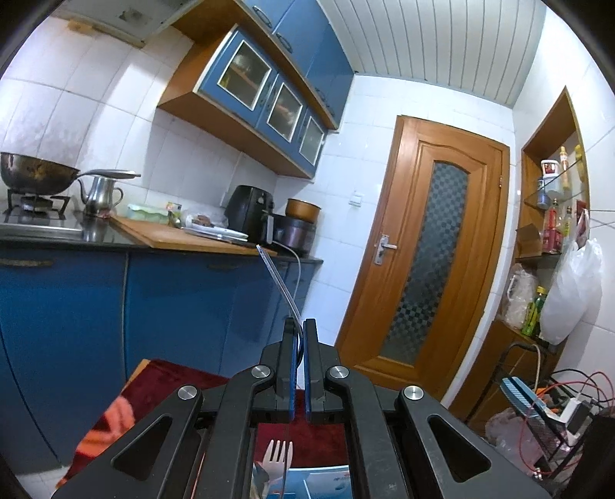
what is distance of the blue-fronted kitchen counter @ (186, 294) to the camera
I need it in millimeters. Just the number.
674
How far does the camera sit from the black air fryer @ (250, 209)? I need it in millimeters. Just the number.
1130
Estimate the camera's range to the fork @ (279, 457). I need it in millimeters. Just the number.
157
please estimate depth for the wooden door @ (427, 246)
I need it in millimeters. Just the number.
1265
Any idea how far the spot at (251, 90) is from the spot at (205, 204)? I need it in millimeters. Just the number.
665
depth of the spot at (329, 181)
I need it in millimeters. Just the number.
1574
Estimate how far from the lens the spot at (296, 295) is. I need it in millimeters. Just the number.
1451
